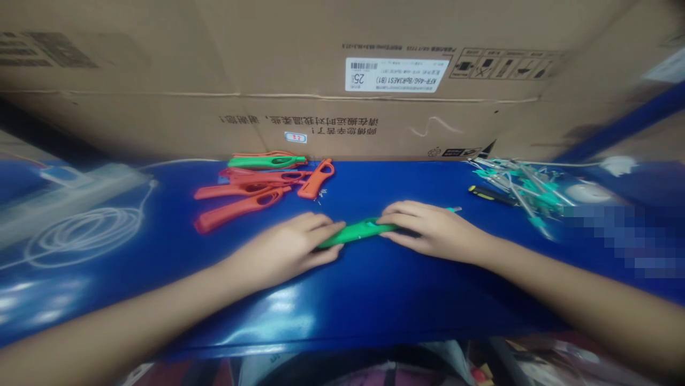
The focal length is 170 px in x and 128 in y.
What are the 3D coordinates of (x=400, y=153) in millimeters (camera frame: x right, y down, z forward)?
(125, -122, 405)

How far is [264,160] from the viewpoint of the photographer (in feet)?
1.16

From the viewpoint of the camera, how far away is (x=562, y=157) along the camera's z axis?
1.524 ft

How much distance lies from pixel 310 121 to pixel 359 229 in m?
0.27

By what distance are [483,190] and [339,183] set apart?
0.934 feet

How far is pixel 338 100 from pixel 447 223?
29.4 cm

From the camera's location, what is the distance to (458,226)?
20.6cm

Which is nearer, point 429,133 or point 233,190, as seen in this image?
point 233,190

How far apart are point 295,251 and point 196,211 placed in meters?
0.24

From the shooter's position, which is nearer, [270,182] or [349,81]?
[349,81]

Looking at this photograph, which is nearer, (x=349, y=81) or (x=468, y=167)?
(x=349, y=81)

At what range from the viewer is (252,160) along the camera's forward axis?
35.0 cm

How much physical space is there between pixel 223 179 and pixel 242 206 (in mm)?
99

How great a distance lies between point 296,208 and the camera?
1.006 ft

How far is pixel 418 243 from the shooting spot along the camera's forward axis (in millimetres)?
226

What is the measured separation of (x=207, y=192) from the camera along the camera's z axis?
308 mm

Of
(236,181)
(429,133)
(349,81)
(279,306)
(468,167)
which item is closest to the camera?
(279,306)

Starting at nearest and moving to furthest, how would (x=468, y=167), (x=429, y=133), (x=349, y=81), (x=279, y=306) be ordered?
1. (x=279, y=306)
2. (x=349, y=81)
3. (x=429, y=133)
4. (x=468, y=167)

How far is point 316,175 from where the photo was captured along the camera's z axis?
35.4cm

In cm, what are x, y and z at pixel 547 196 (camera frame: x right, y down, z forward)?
(37.6, 0.9, 32.6)

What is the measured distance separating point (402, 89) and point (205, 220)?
40.9cm

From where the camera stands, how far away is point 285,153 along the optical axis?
381mm

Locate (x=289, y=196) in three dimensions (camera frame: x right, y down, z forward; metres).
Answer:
(-0.108, 0.009, 0.318)
